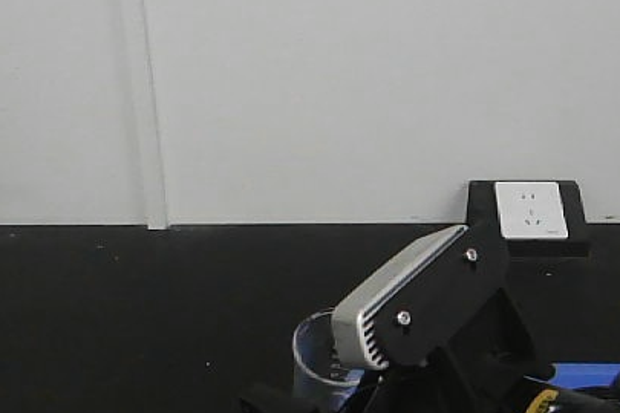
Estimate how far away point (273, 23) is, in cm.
95.0
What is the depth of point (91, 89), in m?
0.99
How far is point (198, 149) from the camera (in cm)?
101.6
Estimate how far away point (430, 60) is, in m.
0.97
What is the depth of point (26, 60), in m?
0.97
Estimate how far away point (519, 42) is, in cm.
96.1
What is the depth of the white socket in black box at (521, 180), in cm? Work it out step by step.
Actual size: about 14.3 cm
Endpoints: (469, 181), (573, 179)
Size in pixels = sqrt((573 - 469)^2 + (181 - 179)^2) = 104 px
Focal length: about 750 px
Depth = focal length * actual size / size in pixels = 750 * 14.3 / 104 = 103.1 cm
